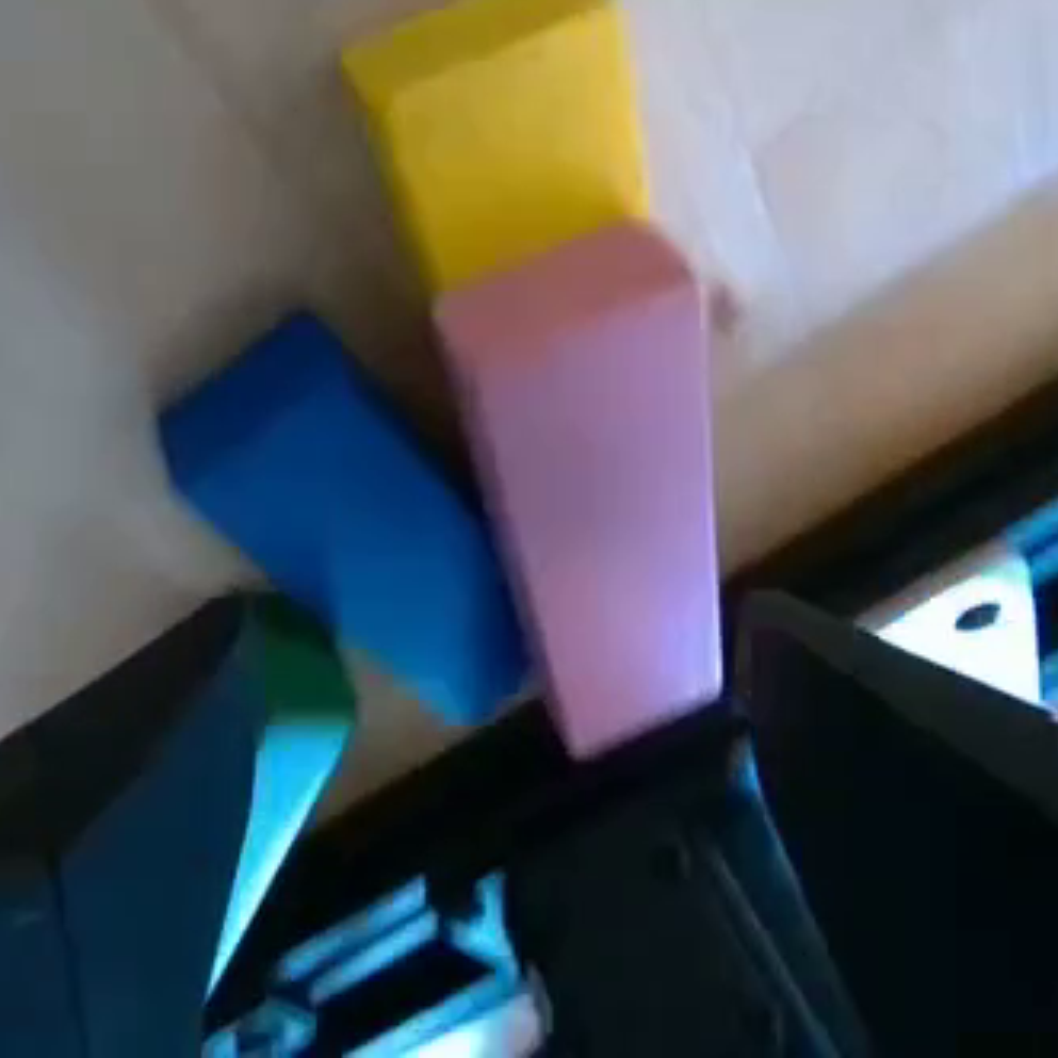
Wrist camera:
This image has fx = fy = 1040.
Turning the camera which way, left or right, would fail to move the blue bar block located at x=298, y=465 toward the centre of the frame? Answer: right
Which direction word would guide someone correctly about where the yellow block located at x=497, y=81 is relative to the blue bar block located at x=298, y=465, right or left? Answer: right
